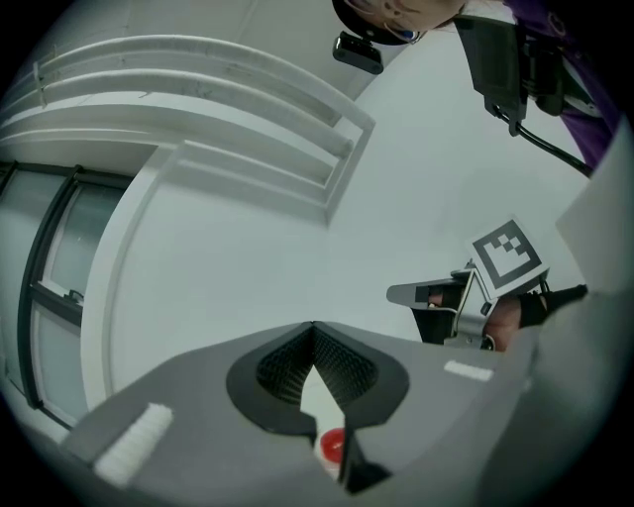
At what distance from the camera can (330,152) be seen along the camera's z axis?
83.3 cm

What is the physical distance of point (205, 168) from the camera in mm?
580

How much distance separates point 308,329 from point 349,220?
29.29 inches

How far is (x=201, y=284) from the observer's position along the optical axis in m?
0.475

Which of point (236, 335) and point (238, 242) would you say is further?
point (238, 242)

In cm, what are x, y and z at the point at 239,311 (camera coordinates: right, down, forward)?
(-30.9, 23.0, 52.9)

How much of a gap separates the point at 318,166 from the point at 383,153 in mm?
455

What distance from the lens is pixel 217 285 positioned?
0.508 m

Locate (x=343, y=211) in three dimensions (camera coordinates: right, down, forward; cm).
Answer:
(14.6, -24.0, 83.2)

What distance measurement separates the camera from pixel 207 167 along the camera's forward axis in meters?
0.587

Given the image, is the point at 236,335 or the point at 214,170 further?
the point at 214,170

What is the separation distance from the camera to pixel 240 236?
24.16 inches

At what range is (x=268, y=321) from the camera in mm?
583

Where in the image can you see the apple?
[331,446]

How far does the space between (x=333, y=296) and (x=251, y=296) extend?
0.414 meters

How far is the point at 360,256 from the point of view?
26.66 inches

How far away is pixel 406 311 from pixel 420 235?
0.267m

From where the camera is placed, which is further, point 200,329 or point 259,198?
point 259,198
